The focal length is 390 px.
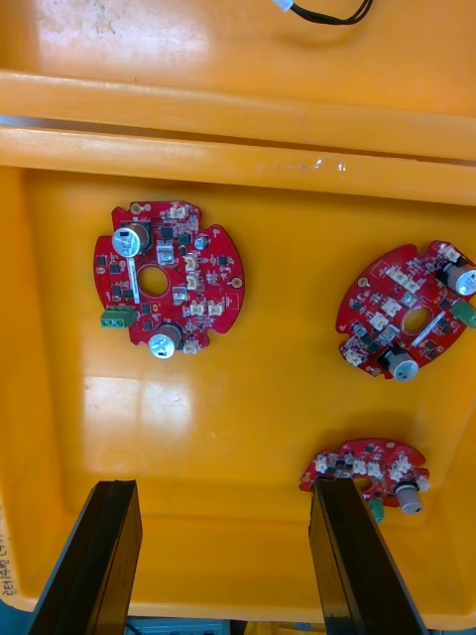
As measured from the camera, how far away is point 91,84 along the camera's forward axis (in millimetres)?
140

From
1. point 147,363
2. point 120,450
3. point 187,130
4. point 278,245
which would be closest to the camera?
point 187,130

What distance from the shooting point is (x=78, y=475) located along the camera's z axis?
30.2cm

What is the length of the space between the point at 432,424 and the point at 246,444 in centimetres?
13.8

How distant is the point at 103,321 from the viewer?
9.03 inches

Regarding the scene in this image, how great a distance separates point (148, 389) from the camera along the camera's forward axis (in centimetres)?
27.0

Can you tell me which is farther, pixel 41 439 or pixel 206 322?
pixel 41 439

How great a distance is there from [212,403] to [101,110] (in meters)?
0.195

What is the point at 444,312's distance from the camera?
0.241 m

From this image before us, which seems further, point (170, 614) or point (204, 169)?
point (170, 614)

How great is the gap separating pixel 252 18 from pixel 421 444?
0.297 metres

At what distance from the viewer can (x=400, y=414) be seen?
0.279 meters

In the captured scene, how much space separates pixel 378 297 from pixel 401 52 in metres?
0.126

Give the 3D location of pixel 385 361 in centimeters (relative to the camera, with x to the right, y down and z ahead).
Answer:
(9.9, 3.4, 24.6)

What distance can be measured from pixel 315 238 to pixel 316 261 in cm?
1.4

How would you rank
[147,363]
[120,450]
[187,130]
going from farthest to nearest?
[120,450] > [147,363] > [187,130]

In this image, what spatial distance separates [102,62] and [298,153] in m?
0.118

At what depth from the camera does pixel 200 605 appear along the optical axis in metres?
0.268

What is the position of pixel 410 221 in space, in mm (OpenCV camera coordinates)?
(104, -49, 223)

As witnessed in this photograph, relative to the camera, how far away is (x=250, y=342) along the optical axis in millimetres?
254

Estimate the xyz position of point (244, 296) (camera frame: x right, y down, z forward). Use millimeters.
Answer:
(10, -7, 241)

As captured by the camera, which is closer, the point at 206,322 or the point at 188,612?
the point at 206,322

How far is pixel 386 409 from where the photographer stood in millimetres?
277
